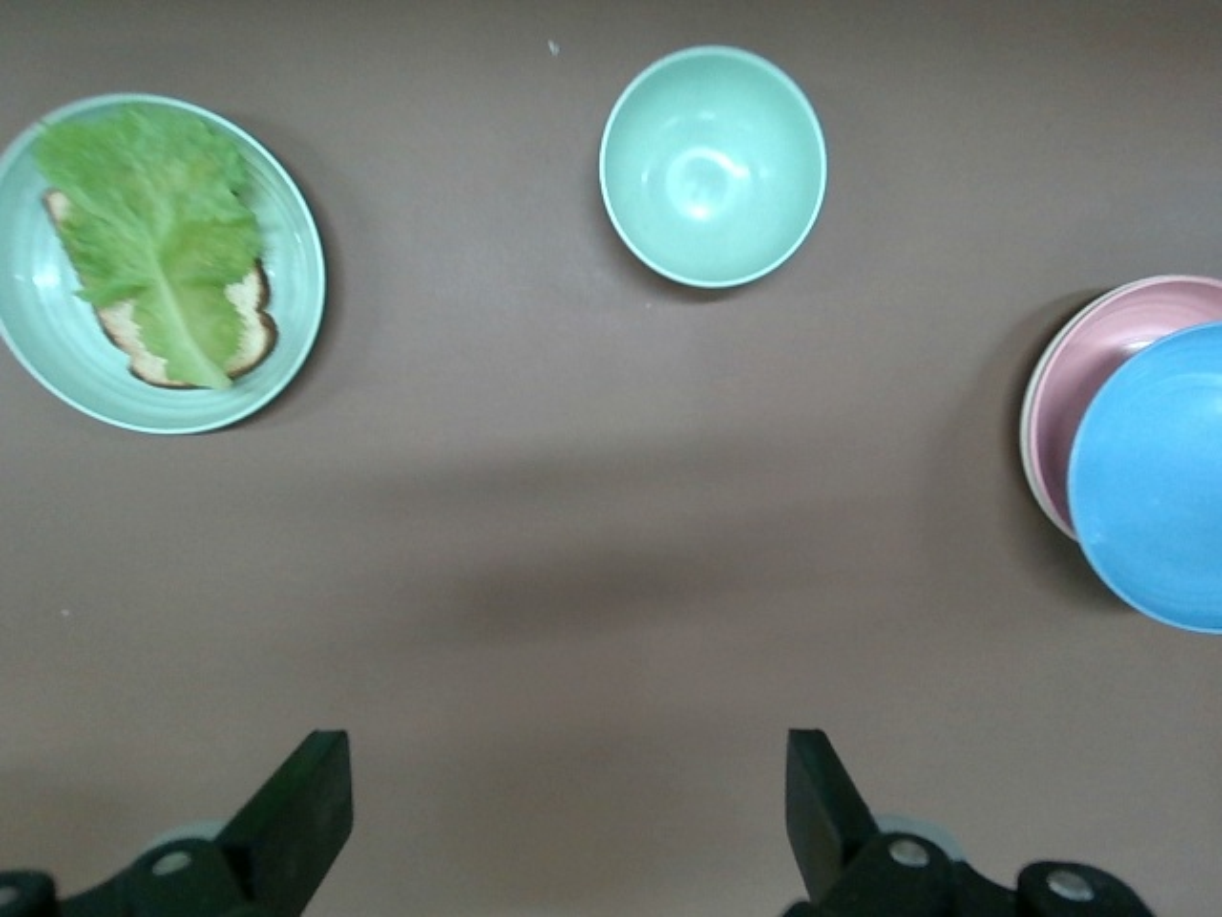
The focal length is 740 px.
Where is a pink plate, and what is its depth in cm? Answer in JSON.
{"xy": [1138, 314], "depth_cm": 50.8}
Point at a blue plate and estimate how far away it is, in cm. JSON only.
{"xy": [1148, 444], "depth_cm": 51.3}
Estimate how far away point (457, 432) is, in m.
0.496
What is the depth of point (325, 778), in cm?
13.8
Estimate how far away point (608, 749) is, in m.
0.539
